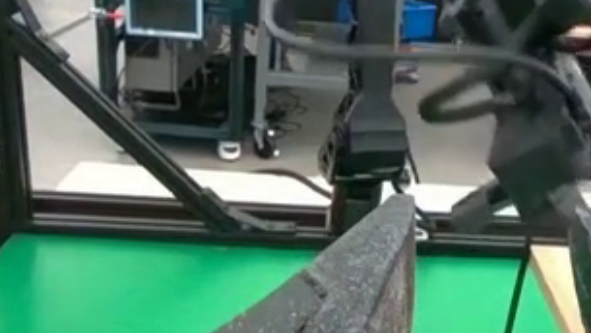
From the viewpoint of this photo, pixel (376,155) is 653 millimetres away.
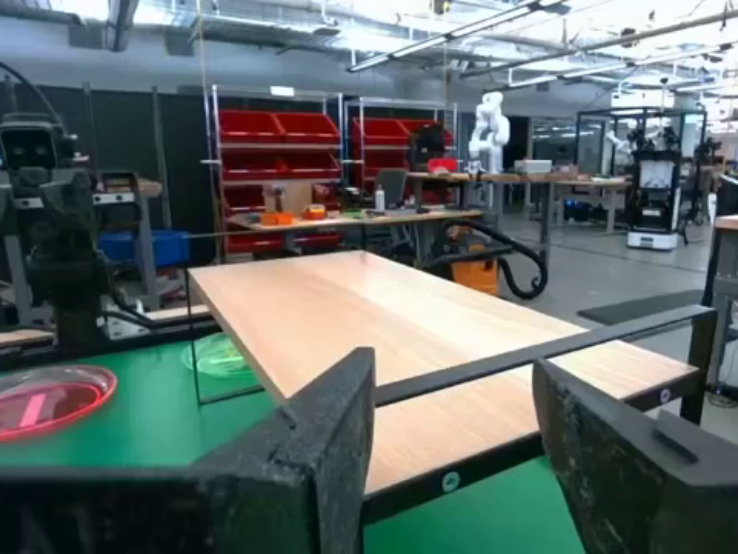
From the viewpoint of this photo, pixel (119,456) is 442 millimetres away.
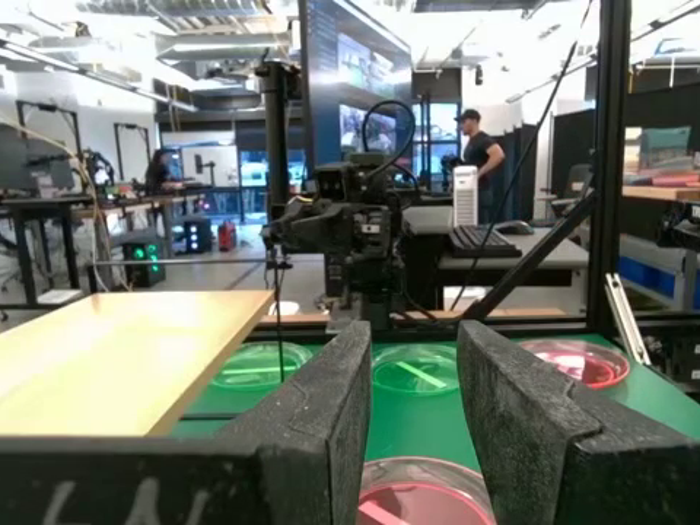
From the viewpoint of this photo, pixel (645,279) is 2526 millimetres away.
